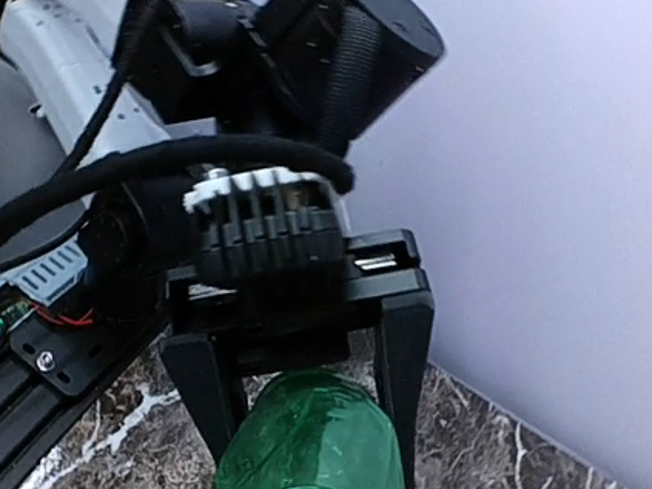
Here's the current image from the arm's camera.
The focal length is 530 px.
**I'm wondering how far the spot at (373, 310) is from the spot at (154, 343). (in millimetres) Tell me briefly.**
Estimated: 271 mm.

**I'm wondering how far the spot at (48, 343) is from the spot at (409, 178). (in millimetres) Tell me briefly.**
Estimated: 350 mm.

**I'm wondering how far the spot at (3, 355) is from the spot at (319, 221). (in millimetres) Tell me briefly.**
Estimated: 327 mm.

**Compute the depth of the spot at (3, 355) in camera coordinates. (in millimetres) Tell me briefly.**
Approximately 332 mm.

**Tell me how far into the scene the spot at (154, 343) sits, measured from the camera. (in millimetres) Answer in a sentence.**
The spot at (154, 343) sits about 404 mm away.

